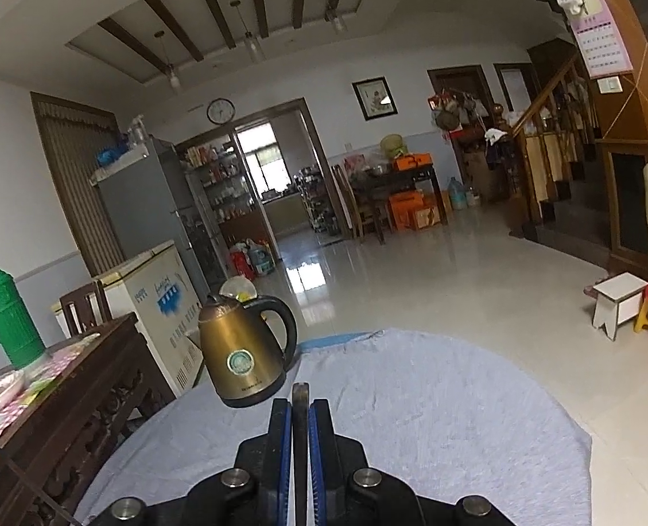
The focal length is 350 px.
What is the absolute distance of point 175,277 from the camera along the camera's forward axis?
7.862ft

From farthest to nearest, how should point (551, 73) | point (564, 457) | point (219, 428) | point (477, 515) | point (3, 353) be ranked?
point (551, 73) > point (3, 353) > point (219, 428) > point (564, 457) > point (477, 515)

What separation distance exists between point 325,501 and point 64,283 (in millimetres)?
2517

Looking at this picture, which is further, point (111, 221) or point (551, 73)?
point (551, 73)

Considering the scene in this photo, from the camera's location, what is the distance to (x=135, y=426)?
81.9cm

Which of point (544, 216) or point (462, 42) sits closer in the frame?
point (544, 216)

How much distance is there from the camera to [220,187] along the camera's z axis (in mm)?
4559

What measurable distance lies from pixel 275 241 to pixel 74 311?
3.813 meters

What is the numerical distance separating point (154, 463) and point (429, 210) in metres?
4.056

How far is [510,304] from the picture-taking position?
6.212 feet

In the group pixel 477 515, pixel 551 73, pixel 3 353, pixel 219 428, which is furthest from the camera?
pixel 551 73

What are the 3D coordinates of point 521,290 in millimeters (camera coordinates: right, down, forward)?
(1264, 131, 1997)

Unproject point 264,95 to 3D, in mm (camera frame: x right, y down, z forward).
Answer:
(-737, -2254, 4264)

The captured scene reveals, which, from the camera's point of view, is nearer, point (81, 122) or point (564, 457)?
point (564, 457)

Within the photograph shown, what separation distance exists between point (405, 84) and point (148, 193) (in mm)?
3606

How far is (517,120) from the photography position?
100.01 inches

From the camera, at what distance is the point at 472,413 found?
0.464 meters

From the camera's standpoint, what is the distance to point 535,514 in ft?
0.866

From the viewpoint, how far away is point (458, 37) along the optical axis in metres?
4.152

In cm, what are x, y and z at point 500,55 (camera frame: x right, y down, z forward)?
(273.0, -330.3, 425.5)

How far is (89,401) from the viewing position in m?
0.633

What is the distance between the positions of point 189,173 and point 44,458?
12.319ft

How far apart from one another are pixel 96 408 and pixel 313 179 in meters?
4.541
